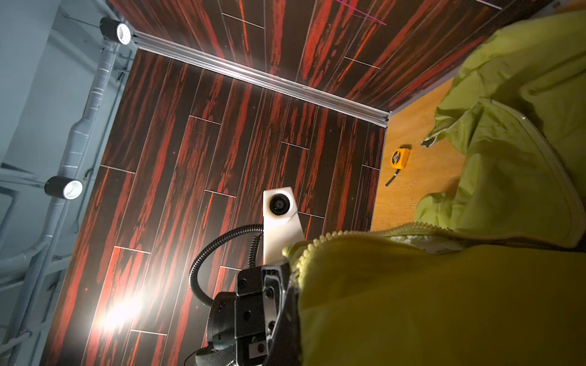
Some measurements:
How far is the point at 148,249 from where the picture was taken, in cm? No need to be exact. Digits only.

67

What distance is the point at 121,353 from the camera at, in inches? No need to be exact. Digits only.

25

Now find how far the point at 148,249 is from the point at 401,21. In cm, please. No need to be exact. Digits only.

92

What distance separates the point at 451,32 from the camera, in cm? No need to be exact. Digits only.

44

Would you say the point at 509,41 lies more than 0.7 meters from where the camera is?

no

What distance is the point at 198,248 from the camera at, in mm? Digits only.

700

